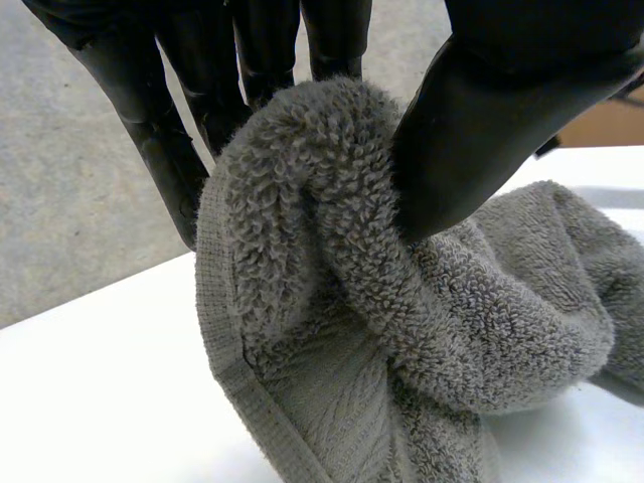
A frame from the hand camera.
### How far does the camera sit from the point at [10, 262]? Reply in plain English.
As far as I can tell, the point at [10, 262] is 0.595 metres from the camera.

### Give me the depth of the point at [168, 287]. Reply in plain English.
The distance between the lens and the point at [168, 287] is 0.596 metres.

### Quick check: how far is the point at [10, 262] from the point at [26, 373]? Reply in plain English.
As the crow flies, the point at [10, 262] to the point at [26, 373] is 0.234 metres.

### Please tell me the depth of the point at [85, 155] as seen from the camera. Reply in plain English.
In this image, the depth of the point at [85, 155] is roughly 0.626 metres.

